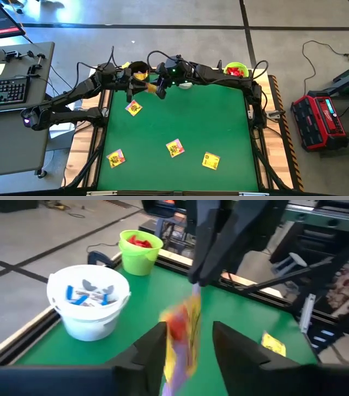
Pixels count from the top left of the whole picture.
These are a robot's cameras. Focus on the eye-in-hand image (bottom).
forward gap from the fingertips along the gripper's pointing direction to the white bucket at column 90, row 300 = 0.27 m
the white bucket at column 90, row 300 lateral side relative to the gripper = Left
